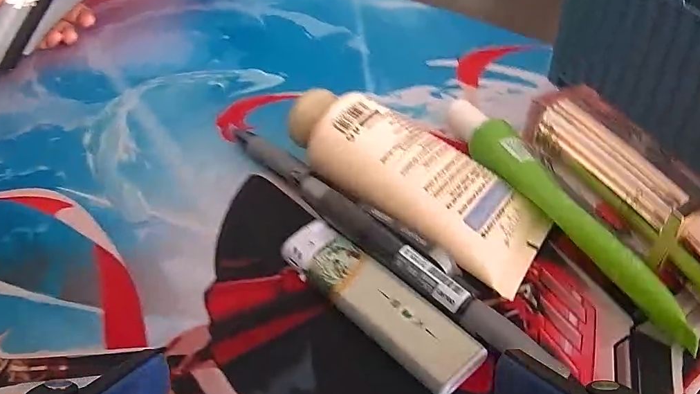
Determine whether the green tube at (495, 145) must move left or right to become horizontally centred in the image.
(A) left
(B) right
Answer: (A) left
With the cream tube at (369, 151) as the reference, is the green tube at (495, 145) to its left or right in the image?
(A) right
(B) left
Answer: (A) right
